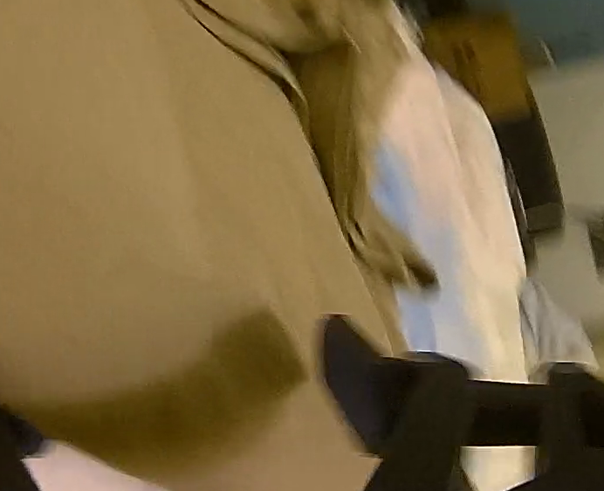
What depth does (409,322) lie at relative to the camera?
19.64 inches

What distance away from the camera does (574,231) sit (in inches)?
69.17

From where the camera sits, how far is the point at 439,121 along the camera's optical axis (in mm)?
664

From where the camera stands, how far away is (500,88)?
5.473 ft

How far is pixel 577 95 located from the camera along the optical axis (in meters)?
1.945

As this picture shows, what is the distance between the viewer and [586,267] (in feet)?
5.555

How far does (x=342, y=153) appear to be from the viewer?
0.299m

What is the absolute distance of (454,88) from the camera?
2.706 feet

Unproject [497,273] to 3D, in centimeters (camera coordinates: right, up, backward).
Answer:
(24.5, -3.8, -79.2)

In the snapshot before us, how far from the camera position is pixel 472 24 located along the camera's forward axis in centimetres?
165.5
